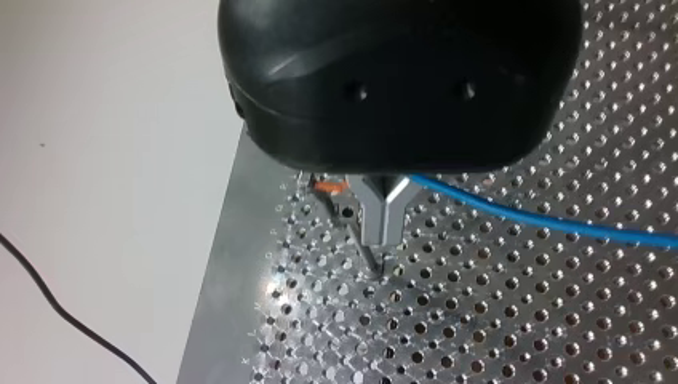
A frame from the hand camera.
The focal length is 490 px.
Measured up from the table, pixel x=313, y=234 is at 0.0 in.
